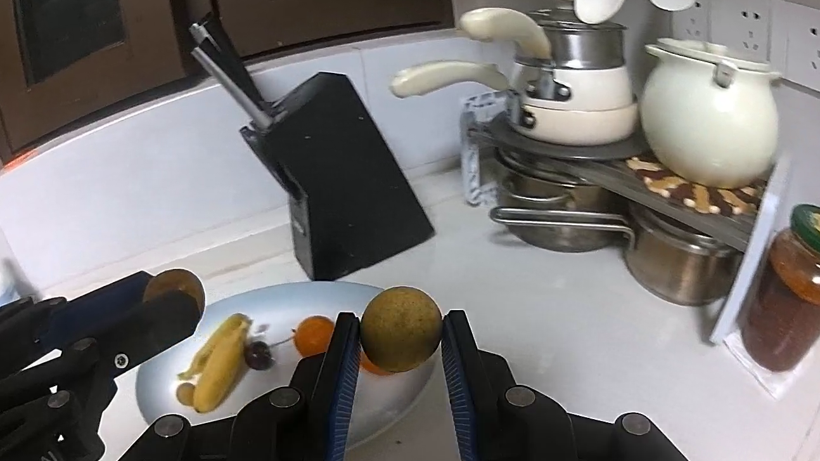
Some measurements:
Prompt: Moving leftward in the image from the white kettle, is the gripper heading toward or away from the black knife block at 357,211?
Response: toward

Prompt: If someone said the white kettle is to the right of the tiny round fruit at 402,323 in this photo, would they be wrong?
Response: no

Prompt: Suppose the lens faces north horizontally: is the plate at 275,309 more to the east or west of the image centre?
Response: west

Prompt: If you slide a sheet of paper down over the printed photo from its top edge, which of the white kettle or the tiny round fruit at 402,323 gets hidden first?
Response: the white kettle

